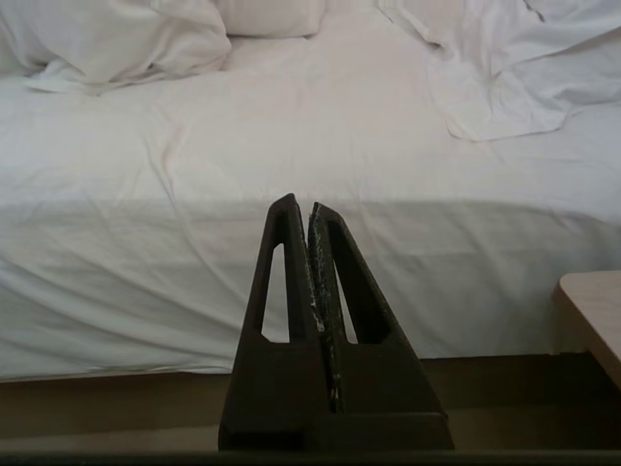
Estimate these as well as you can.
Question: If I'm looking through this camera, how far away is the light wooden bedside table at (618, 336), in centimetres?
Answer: 34.6

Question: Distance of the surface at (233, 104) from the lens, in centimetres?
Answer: 49.8

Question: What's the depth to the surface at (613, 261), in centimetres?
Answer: 44.8

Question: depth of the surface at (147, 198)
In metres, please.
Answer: 0.387

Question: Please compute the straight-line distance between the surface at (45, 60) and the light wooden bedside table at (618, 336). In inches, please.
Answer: 29.5

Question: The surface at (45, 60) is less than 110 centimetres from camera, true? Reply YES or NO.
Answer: YES

